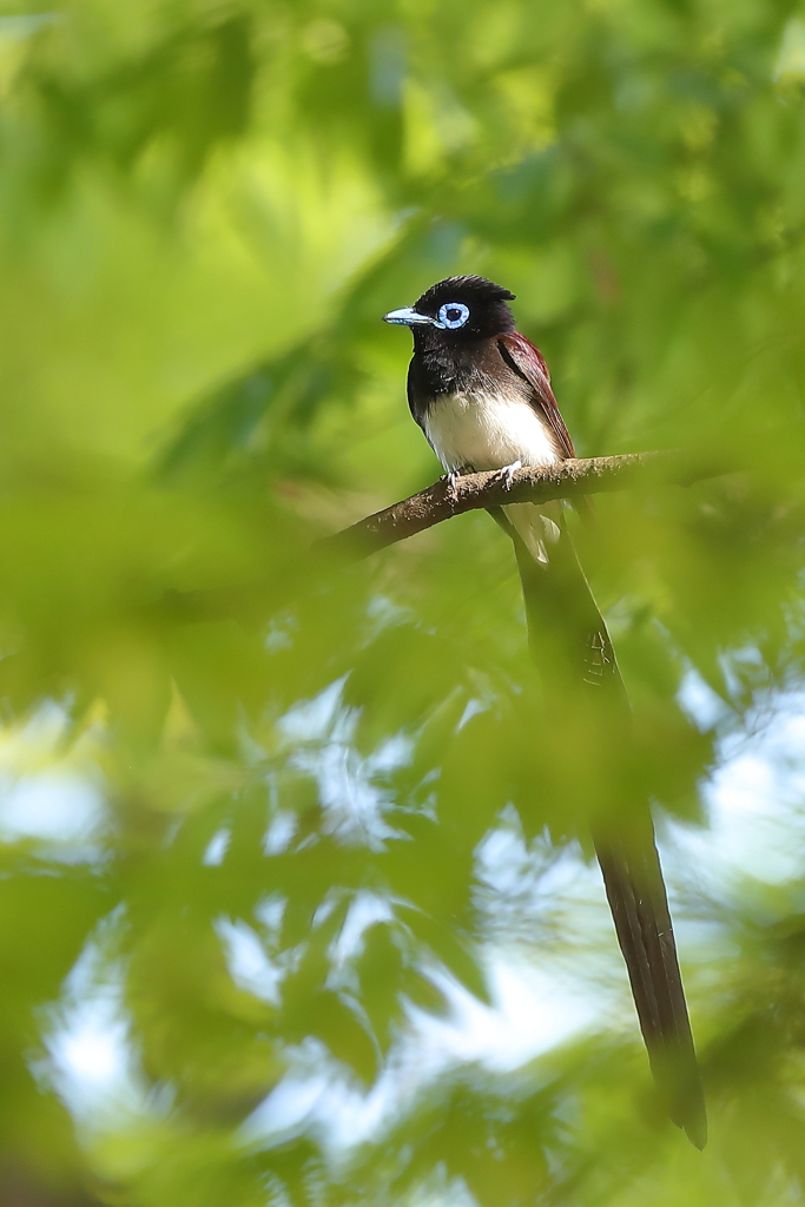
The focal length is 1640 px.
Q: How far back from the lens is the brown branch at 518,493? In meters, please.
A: 0.620
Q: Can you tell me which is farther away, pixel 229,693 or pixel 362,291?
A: pixel 362,291
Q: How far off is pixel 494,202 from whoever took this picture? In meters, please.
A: 0.820
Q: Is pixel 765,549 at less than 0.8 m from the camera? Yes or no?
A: yes
